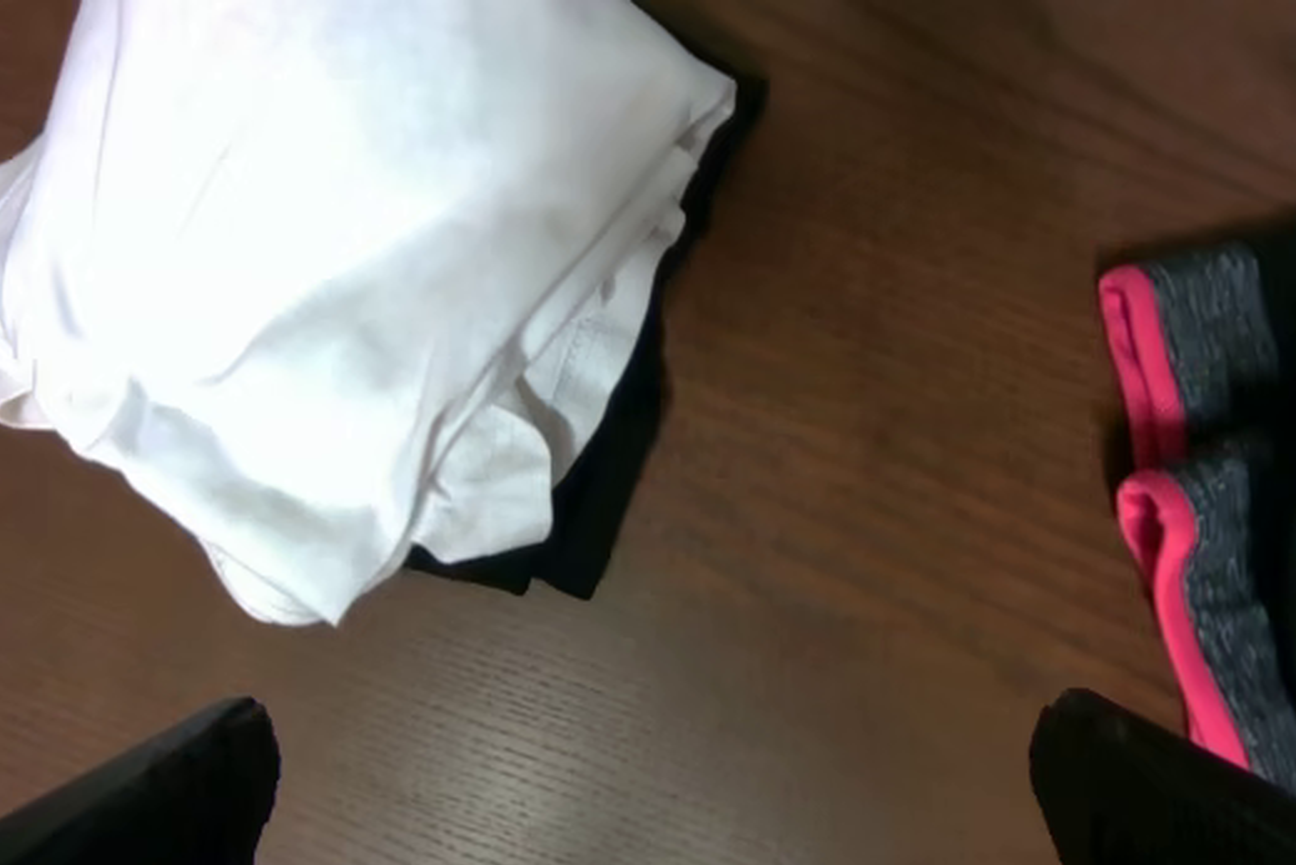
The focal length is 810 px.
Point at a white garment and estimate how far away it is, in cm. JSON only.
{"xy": [287, 282], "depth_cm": 22.0}
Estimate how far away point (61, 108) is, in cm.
22.7
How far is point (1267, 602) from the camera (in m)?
0.27
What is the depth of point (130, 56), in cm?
21.4
